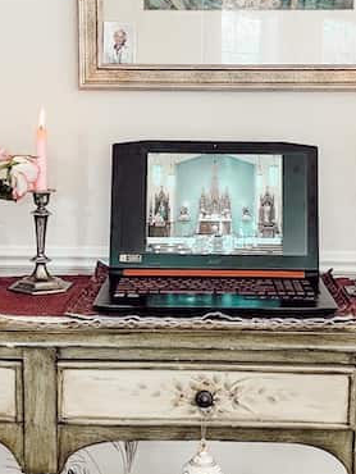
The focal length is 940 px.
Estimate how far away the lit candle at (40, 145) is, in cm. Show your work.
Opposite edges: (43, 109), (40, 192)
Physical size ≈ 15.0 cm
Size in the image = √((43 - 40)² + (192 - 109)²) = 83 px
Distance from the camera = focal length × physical size / size in the image = 940 × 15.0 / 83 = 169.9 cm
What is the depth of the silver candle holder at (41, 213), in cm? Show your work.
Opposite edges: (34, 190), (55, 295)
Physical size ≈ 19.7 cm
Size in the image = √((55 - 34)² + (295 - 190)²) = 107 px
Distance from the camera = focal length × physical size / size in the image = 940 × 19.7 / 107 = 173.1 cm
